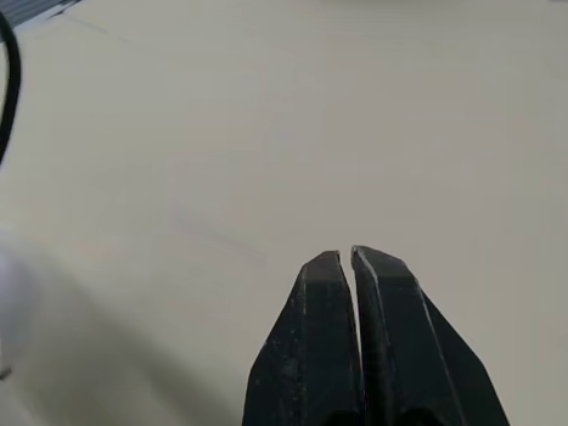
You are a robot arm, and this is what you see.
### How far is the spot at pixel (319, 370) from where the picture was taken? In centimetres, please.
Around 6.2 cm

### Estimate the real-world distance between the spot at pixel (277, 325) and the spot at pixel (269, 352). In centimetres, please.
Around 0.6 cm

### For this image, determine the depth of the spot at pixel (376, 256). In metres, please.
Around 0.091 m

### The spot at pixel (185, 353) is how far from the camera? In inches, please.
Around 9.5 in

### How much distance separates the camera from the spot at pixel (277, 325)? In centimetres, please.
Around 7.5 cm

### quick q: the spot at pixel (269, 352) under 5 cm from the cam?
No

